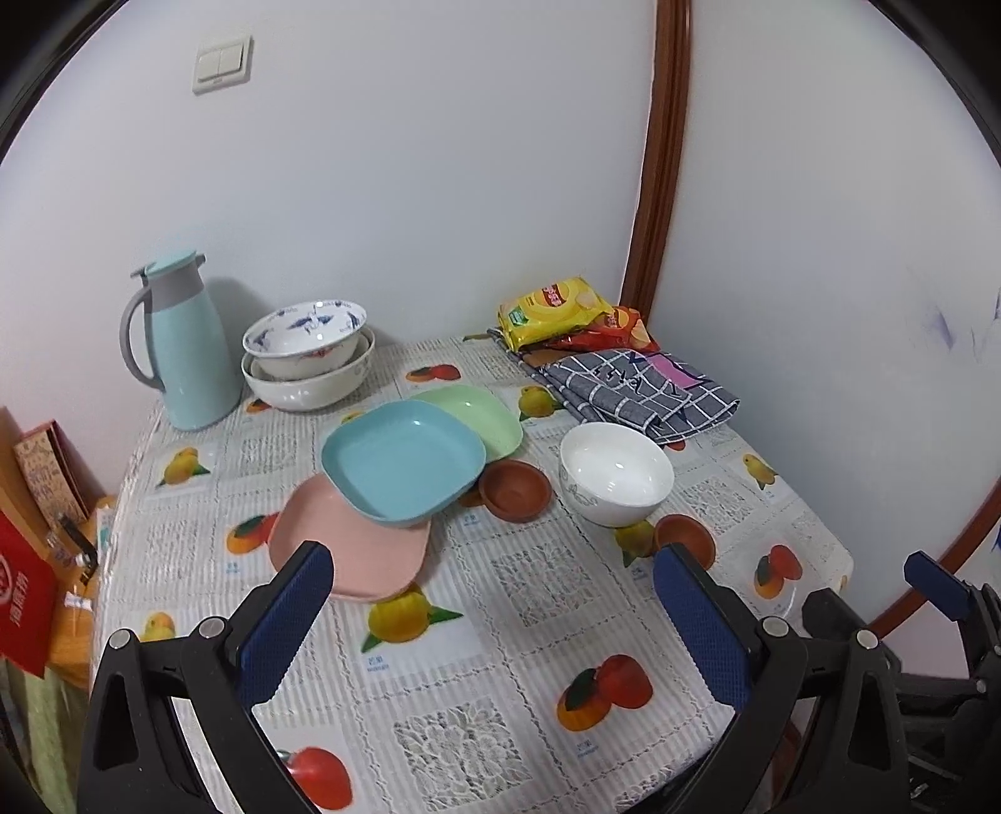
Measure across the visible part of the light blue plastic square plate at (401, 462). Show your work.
Physical span ≈ 13.9 cm
Edge pixels: (343, 496), (464, 424)
Span in the image = √((464 - 343)² + (496 - 424)²) = 141 px
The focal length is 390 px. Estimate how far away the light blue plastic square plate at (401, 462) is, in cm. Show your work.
Distance from the camera = focal length × physical span / span in the image = 390 × 13.9 / 141 = 38.4 cm
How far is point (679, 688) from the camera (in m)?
0.242
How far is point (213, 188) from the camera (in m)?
0.359
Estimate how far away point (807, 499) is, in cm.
50.7
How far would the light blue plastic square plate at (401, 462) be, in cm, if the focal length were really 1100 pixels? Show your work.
Distance from the camera = focal length × physical span / span in the image = 1100 × 13.9 / 141 = 108.4 cm
